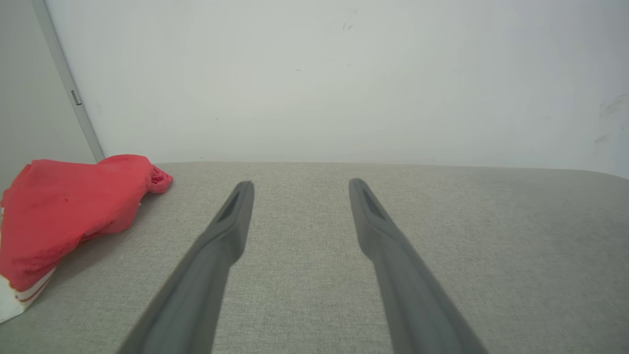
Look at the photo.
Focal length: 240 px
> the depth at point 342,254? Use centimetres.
25.8
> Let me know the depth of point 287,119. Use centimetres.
60.9
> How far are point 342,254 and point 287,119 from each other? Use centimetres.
42.4
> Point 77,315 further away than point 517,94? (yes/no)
no
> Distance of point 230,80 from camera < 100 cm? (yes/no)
yes
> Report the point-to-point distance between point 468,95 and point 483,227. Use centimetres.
41.3
